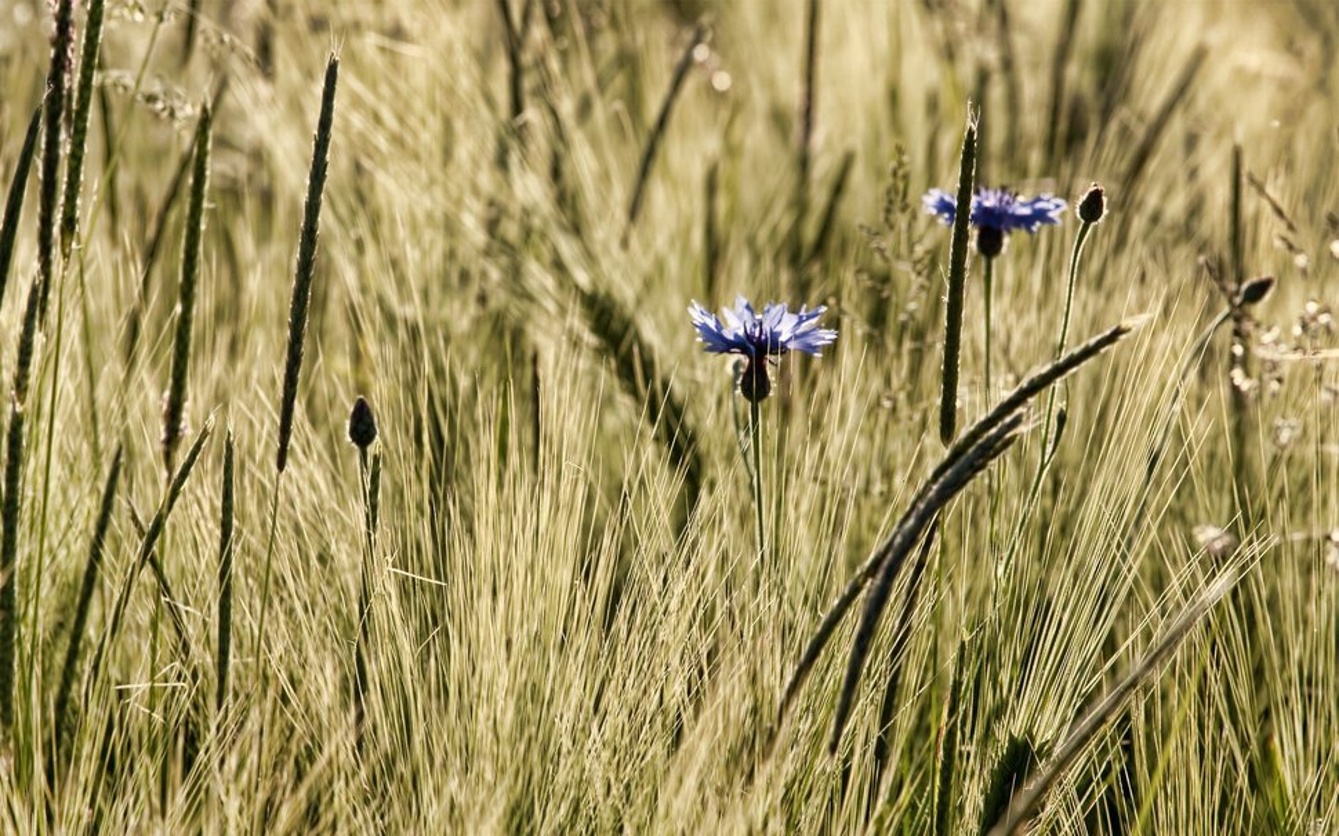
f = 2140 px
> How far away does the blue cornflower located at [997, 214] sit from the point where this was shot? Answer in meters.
0.621
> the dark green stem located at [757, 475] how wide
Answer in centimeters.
0.2
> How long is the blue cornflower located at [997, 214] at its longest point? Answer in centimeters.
3.9
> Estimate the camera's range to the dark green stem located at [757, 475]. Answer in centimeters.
53.7
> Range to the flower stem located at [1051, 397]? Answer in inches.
21.7
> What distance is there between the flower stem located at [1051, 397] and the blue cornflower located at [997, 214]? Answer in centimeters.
8.8
